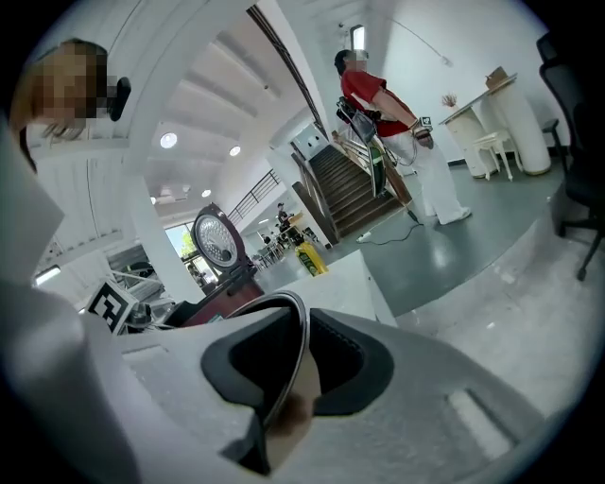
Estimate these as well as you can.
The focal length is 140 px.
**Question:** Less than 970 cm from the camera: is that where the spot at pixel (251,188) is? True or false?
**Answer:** true

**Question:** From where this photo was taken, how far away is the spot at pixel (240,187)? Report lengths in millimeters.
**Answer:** Depth: 6462 mm.

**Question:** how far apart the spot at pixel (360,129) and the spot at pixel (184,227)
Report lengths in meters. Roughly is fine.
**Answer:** Roughly 7.74 m in a straight line.

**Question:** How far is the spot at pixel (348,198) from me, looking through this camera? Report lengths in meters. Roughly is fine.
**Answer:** Maybe 2.89 m.

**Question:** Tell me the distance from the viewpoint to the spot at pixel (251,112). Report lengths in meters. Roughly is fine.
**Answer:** Maybe 4.48 m.

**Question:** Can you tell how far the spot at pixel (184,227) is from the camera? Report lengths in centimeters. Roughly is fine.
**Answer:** Looks like 579 cm.

